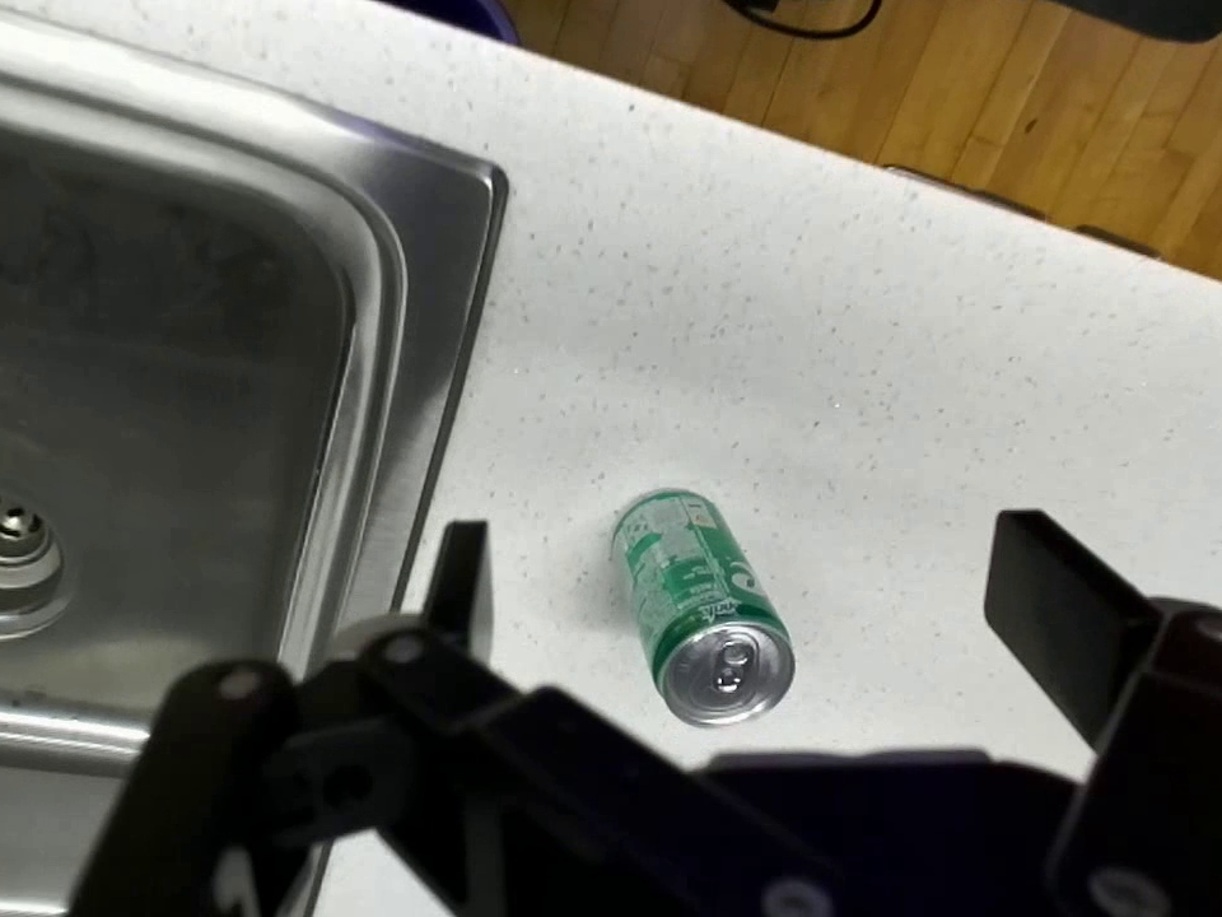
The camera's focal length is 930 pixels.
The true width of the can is 5.2 cm.
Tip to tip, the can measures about 11.0 cm.
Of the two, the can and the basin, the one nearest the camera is the can.
